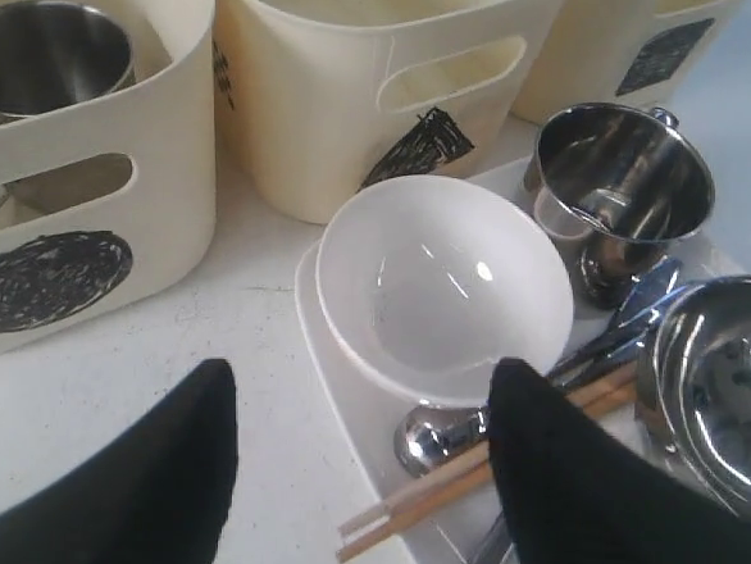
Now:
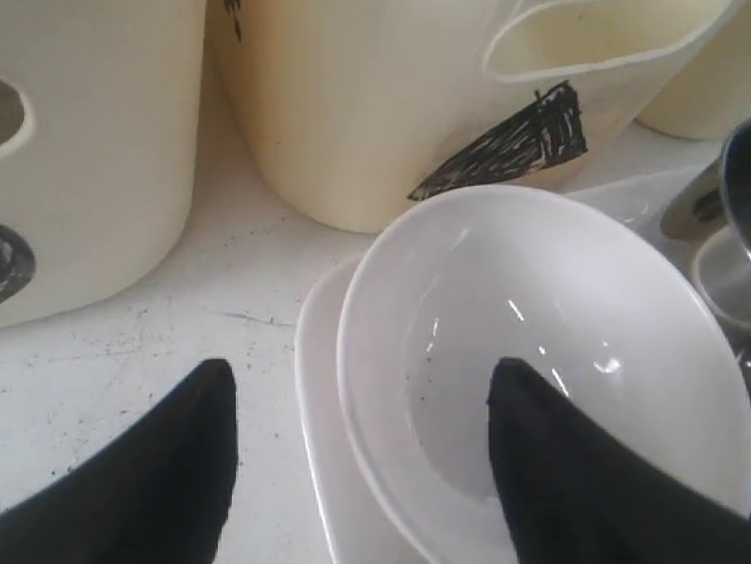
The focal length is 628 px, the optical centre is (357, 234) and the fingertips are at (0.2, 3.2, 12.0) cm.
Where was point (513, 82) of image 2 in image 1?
[400, 113]
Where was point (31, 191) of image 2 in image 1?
[133, 213]
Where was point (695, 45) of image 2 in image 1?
[519, 71]
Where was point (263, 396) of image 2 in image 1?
[280, 334]
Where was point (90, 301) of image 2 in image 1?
[161, 289]
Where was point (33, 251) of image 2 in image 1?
[132, 252]
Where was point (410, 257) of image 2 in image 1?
[354, 227]
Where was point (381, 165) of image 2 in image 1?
[333, 176]
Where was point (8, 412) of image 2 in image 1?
[120, 362]
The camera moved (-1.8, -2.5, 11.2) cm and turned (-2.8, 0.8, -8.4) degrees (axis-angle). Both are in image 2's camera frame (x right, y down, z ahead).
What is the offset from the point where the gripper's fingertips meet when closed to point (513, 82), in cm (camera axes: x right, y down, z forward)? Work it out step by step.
In image 1: (400, 113)
Lens distortion: small
Corrected for the turn = (400, 113) rotated by (2.8, -0.8, 8.4) degrees = (411, 88)
Disparity in x = 411 − 513 = -102 px
Pixels from centre = 411 − 357 = 54 px
Depth = (focal length × move right − pixels from centre × move ahead) ÷ disparity = (628 × (-1.8) − 54 × 11.2) ÷ (-102) = (-1130.4 − 604.8) ÷ (-102) = -1735.2 ÷ (-102) = 17.0 cm
Right of the camera = (x − centre x) × depth ÷ focal length = (513 − 357) × 17.0 ÷ 628 = 4.2 cm
Down from the camera = (y − centre y) × depth ÷ focal length = (82 − 234) × 17.0 ÷ 628 = -4.1 cm
Offset = (right, down, depth) − fingertips = (4.2, -4.1, 17.0) − (0.2, 3.2, 12.0) = (4.0, -7.3, 5.0) cm
Between the fingers? no
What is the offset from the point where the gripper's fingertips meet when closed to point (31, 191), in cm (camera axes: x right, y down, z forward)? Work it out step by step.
In image 1: (133, 213)
Lens distortion: small
Corrected for the turn = (133, 213) rotated by (2.8, -0.8, 8.4) degrees = (130, 149)
Disparity in x = 130 − 31 = 99 px
Pixels from centre = 130 − 357 = -227 px
Depth = (focal length × move right − pixels from centre × move ahead) ÷ disparity = (628 × (-1.8) − (-227) × 11.2) ÷ 99 = (-1130.4 − (-2542.4)) ÷ 99 = 1412 ÷ 99 = 14.3 cm
Right of the camera = (x − centre x) × depth ÷ focal length = (31 − 357) × 14.3 ÷ 628 = -7.4 cm
Down from the camera = (y − centre y) × depth ÷ focal length = (191 − 234) × 14.3 ÷ 628 = -1.0 cm
Offset = (right, down, depth) − fingertips = (-7.4, -1.0, 14.3) − (0.2, 3.2, 12.0) = (-7.6, -4.2, 2.3) cm
Between the fingers? no
